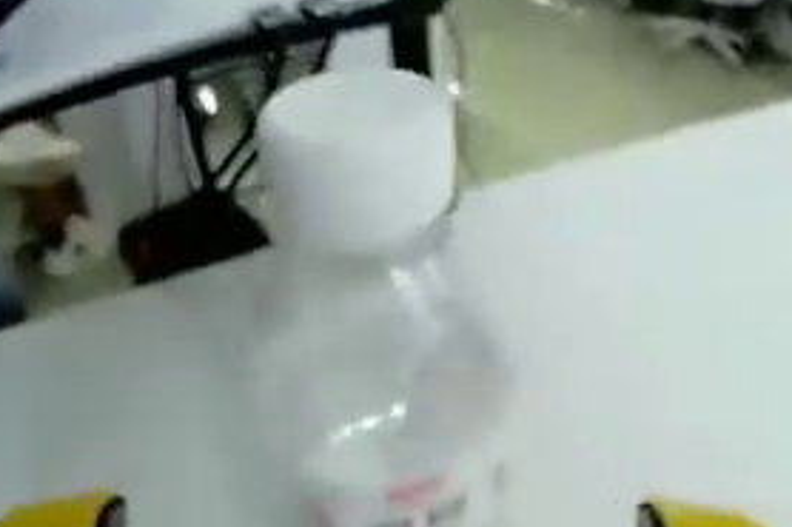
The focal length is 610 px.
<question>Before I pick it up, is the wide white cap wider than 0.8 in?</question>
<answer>Yes</answer>
